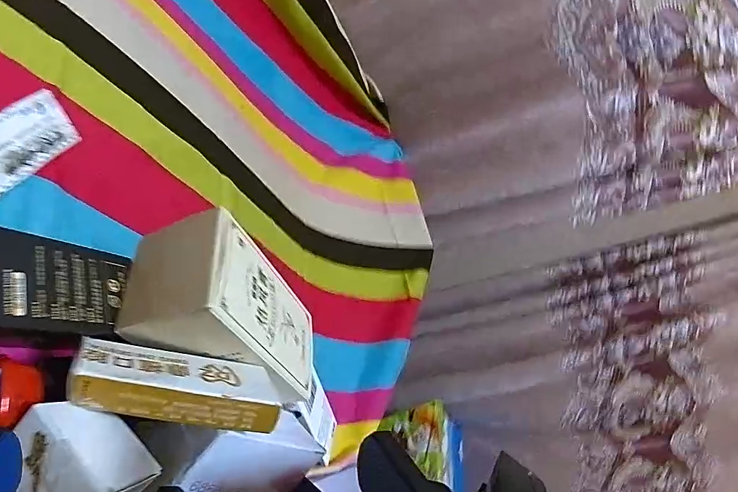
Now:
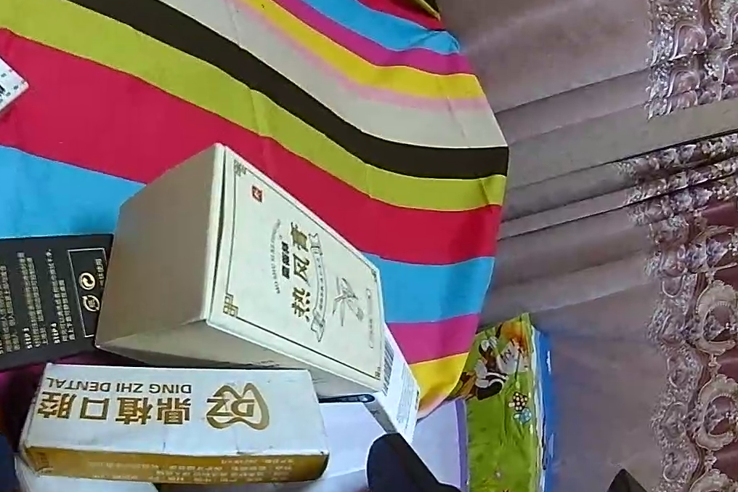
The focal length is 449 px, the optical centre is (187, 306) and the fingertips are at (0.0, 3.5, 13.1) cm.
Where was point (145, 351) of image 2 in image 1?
[152, 339]
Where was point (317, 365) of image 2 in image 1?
[269, 362]
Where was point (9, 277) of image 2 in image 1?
[66, 269]
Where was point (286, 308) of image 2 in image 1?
[253, 317]
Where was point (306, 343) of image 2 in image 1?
[264, 344]
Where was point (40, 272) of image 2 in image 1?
[85, 271]
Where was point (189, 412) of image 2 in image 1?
[188, 372]
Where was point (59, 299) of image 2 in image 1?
[94, 292]
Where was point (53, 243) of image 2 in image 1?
[94, 254]
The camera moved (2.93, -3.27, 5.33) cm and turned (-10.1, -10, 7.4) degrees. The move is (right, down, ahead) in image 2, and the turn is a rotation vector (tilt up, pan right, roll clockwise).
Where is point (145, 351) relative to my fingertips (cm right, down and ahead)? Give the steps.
Match in image 1: (152, 339)
Lens distortion: small
With the camera's turn undone = (152, 339) rotated by (10.1, 10, -7.4) degrees = (230, 259)
Parallax in y = 259 − 351 = -92 px
Pixels from centre = 259 − 306 = -47 px
Depth = (focal length × move down − pixels from centre × move ahead) / parallax = (449 × (-3.27) − (-47) × 5.33) / (-92) = (-1468.23 − (-250.51)) / (-92) = -1217.72 / (-92) = 13.2 cm
Right of the camera = (x − centre x) × depth / focal length = (145 − 187) × 13.2 / 449 = -1.2 cm
Down from the camera = (y − centre y) × depth / focal length = (351 − 306) × 13.2 / 449 = 1.3 cm
Offset = (right, down, depth) − fingertips = (-1.2, 1.3, 13.2) − (0.0, 3.5, 13.1) = (-1.2, -2.2, 0.1) cm
Between the fingers? no
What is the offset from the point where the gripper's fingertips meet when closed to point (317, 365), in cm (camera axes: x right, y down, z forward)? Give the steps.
Match in image 1: (269, 362)
Lens distortion: small
With the camera's turn undone = (269, 362) rotated by (10.1, 10, -7.4) degrees = (355, 267)
Parallax in y = 267 − 365 = -98 px
Pixels from centre = 267 − 306 = -39 px
Depth = (focal length × move down − pixels from centre × move ahead) / parallax = (449 × (-3.27) − (-39) × 5.33) / (-98) = (-1468.23 − (-207.87)) / (-98) = -1260.36 / (-98) = 12.9 cm
Right of the camera ≈ 3.9 cm
Down from the camera ≈ 1.7 cm
Offset = (right, down, depth) − fingertips = (3.9, 1.7, 12.9) − (0.0, 3.5, 13.1) = (3.9, -1.8, -0.2) cm
Between the fingers? maybe
